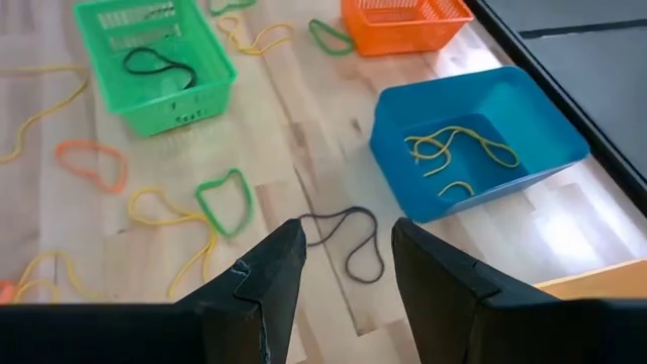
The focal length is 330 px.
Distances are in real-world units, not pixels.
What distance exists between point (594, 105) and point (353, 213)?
7.056 feet

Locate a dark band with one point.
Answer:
[371,239]

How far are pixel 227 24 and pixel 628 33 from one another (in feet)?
9.516

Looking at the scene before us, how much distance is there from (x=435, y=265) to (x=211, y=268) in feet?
0.773

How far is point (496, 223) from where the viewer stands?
0.334 metres

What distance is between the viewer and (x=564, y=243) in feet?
1.094

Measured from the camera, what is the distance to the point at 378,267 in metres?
0.294

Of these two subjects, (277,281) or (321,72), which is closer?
(277,281)

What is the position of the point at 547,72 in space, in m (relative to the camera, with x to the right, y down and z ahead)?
(0.307, -0.146, 0.444)

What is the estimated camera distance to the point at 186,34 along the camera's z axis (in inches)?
15.25

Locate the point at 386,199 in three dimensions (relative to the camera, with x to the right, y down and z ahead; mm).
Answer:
(65, 20, 329)

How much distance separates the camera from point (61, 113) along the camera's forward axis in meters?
0.324

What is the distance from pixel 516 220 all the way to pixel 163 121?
366 mm

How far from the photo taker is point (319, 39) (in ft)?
1.423

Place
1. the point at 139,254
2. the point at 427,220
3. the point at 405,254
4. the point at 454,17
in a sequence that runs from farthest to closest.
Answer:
the point at 454,17
the point at 427,220
the point at 139,254
the point at 405,254

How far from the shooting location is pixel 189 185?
12.06 inches

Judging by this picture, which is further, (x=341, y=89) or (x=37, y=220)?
(x=341, y=89)

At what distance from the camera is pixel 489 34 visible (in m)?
0.497
